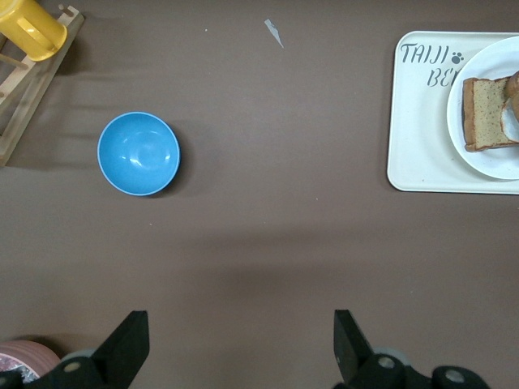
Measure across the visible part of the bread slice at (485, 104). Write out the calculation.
Actual span ≈ 11.2 cm
Endpoints: (482, 79), (492, 148)
Span in pixels = √((492 − 482)² + (148 − 79)²) = 70 px
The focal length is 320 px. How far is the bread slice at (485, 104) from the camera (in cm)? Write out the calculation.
Depth = focal length × actual span / span in pixels = 320 × 11.2 / 70 = 51.2 cm
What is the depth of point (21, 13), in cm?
43.1
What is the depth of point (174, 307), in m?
0.583
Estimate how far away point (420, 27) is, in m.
0.526
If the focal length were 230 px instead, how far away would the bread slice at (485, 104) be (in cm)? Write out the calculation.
Depth = focal length × actual span / span in pixels = 230 × 11.2 / 70 = 36.8 cm
